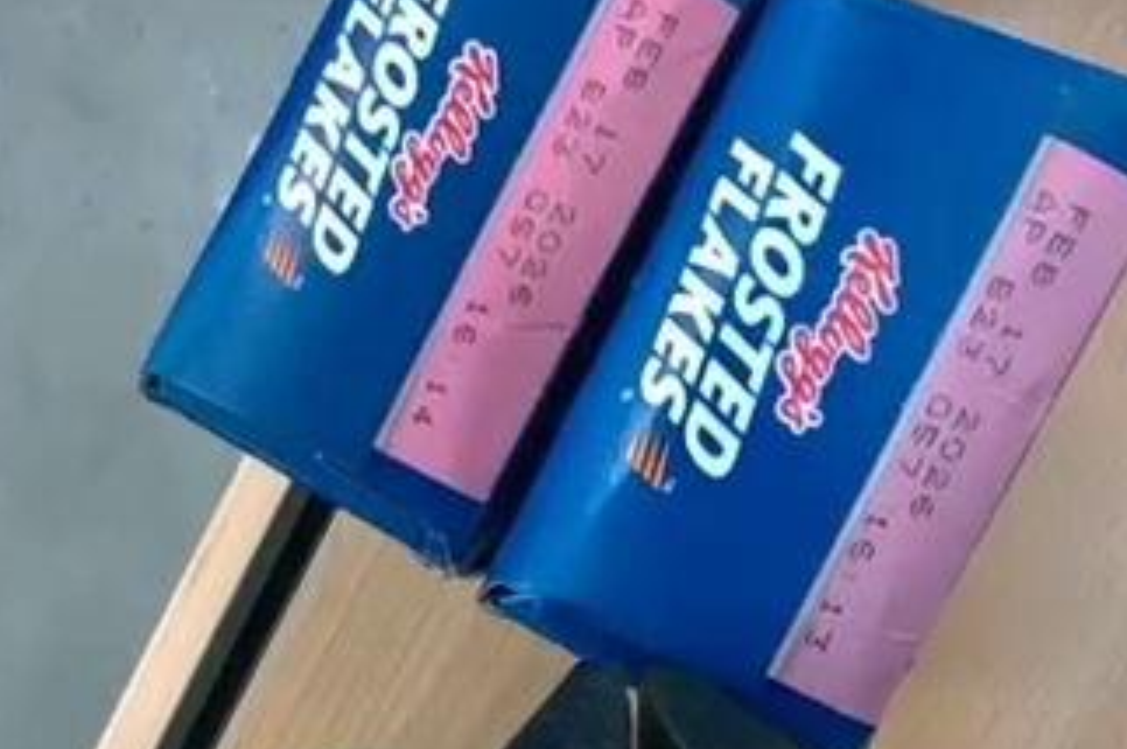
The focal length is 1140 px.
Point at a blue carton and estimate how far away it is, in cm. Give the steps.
Position in the image: (925, 180)
Endpoints: (689, 665), (996, 36)
Apparent span = sqrt((996 - 689)^2 + (665 - 36)^2) = 700 px
Physical span ≈ 6.2 cm
Depth = focal length * physical span / apparent span = 1140 * 6.2 / 700 = 10.1 cm
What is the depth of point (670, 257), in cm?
10.5
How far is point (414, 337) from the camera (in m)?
0.110
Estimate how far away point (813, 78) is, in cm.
10.2
